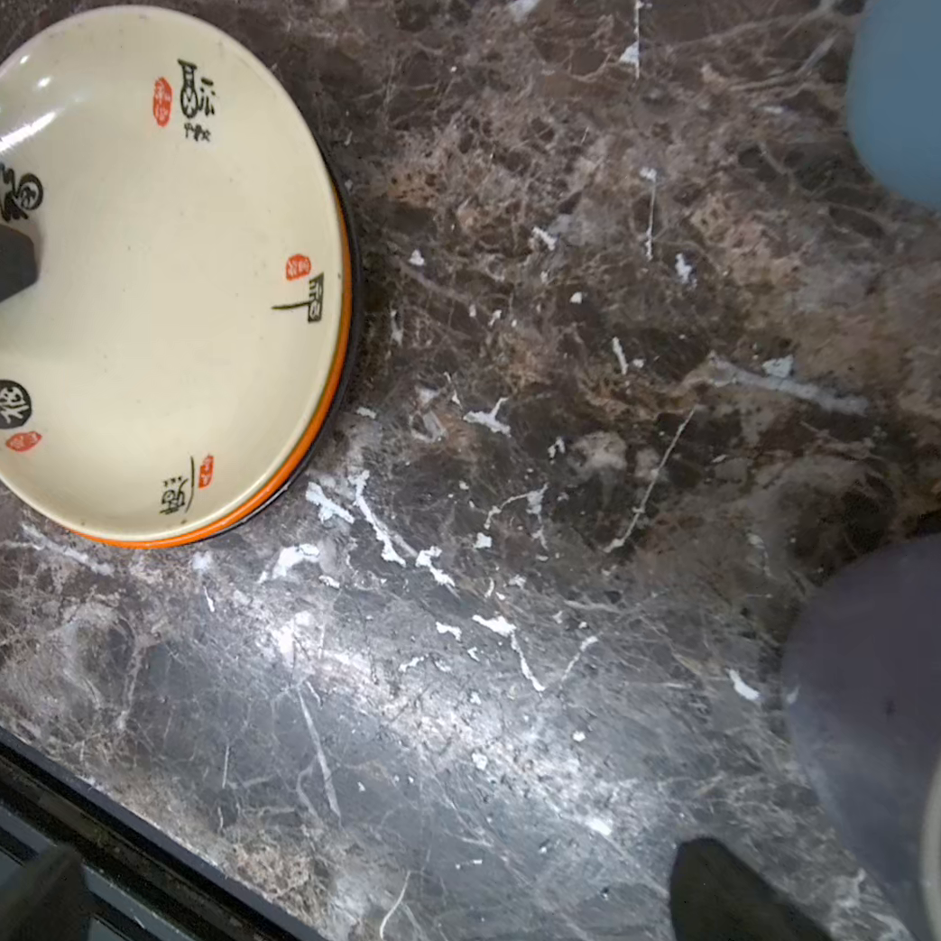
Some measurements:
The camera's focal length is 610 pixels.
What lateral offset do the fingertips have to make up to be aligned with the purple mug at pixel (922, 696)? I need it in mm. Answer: 93 right
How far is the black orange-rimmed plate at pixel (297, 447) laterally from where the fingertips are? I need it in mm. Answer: 24 left
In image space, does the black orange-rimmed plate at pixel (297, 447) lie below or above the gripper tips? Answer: above
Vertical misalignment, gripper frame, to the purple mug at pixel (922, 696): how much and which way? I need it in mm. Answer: 18 up
